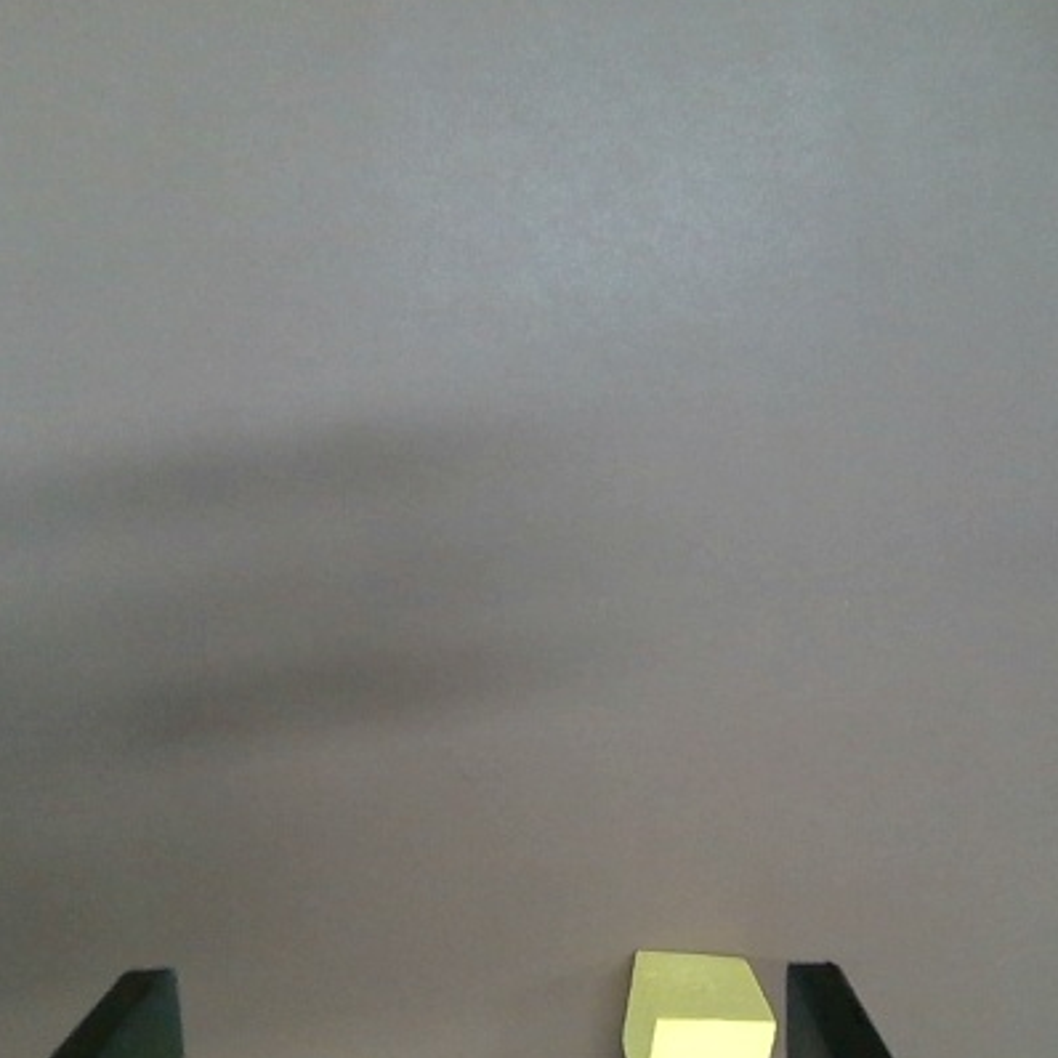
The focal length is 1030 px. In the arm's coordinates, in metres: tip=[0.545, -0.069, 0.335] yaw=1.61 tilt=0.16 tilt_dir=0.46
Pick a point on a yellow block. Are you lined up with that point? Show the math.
Yellow block: pixel (697, 1016)
Spot straight below the gripper: (476, 552)
Offset right in the image: about 0.104 m
Offset up in the image: about -0.229 m
Image right, in the arm's axes = (cos(yaw), sin(yaw)) = (cos(1.61), sin(1.61)) = (-0.039, 0.999)
Image up, in the arm's axes = (-sin(yaw), cos(yaw)) = (-0.999, -0.039)
Move = offset right * image right + offset up * image up = 0.104 * (-0.039, 0.999) + (-0.229) * (-0.999, -0.039) = (0.225, 0.113) m
New position = tip + move = (0.545, -0.069) + (0.225, 0.113) = (0.770, 0.044) m
Length of the move = sqrt(0.225^2 + 0.113^2) = 0.252 m
Lined up (within 0.02 m)? 0.252 >= 0.02, so no
